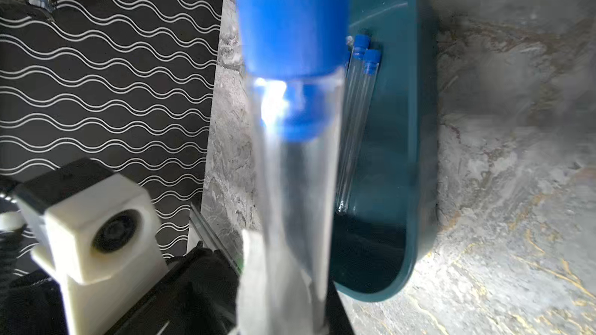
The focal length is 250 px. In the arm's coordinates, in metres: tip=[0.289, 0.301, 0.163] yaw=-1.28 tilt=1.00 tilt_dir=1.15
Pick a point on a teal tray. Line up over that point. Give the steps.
Teal tray: at (383, 235)
Spot straight below the gripper: (414, 245)
Gap right in the image ~ -0.063 m
Gap up in the image ~ -0.014 m (as if seen from straight overhead; perspective puts the point's pixel above the landing spot)
Image right, in the arm's axes = (cos(yaw), sin(yaw)) = (cos(-1.28), sin(-1.28)) = (0.287, -0.958)
Image up, in the arm's axes = (-sin(yaw), cos(yaw)) = (0.958, 0.287)
Move = gap right * image right + gap up * image up = -0.063 * (0.287, -0.958) + (-0.014) * (0.958, 0.287) = (-0.031, 0.056) m
New position = tip + move = (0.289, 0.301) + (-0.031, 0.056) = (0.258, 0.357) m
Distance to move = sqrt((-0.031)**2 + 0.056**2) = 0.064 m
Lined up before moving (within 0.02 m)? 0.064 >= 0.02, so no
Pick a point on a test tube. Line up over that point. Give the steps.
Test tube: at (363, 89)
Spot straight below the gripper: (414, 245)
Gap right in the image ~ -0.076 m
Gap up in the image ~ 0.121 m
Image right, in the arm's axes = (cos(yaw), sin(yaw)) = (cos(-1.28), sin(-1.28)) = (0.287, -0.958)
Image up, in the arm's axes = (-sin(yaw), cos(yaw)) = (0.958, 0.287)
Move = gap right * image right + gap up * image up = -0.076 * (0.287, -0.958) + 0.121 * (0.958, 0.287) = (0.094, 0.108) m
New position = tip + move = (0.289, 0.301) + (0.094, 0.108) = (0.383, 0.409) m
Distance to move = sqrt(0.094**2 + 0.108**2) = 0.143 m
Lined up before moving (within 0.02 m)? 0.143 >= 0.02, so no
